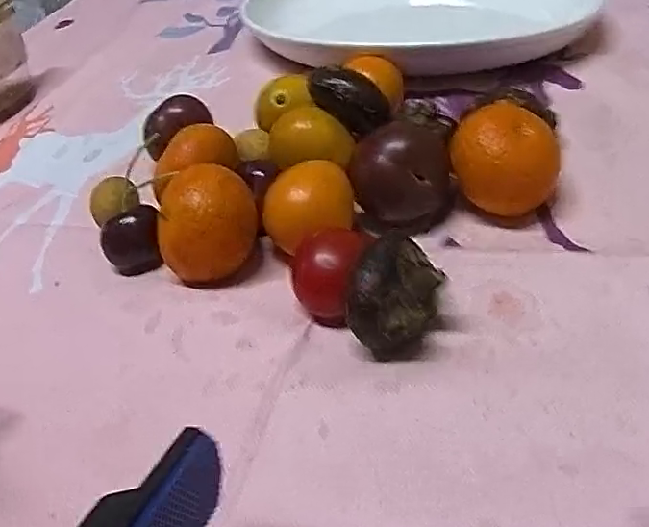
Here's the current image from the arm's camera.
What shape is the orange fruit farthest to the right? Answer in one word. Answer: Round
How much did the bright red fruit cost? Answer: I can't tell from the photo how much the red fruit cost.
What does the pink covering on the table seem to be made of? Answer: It seems to be made of fabric, or something that looks like it.
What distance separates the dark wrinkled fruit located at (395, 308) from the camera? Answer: 17.5 cm
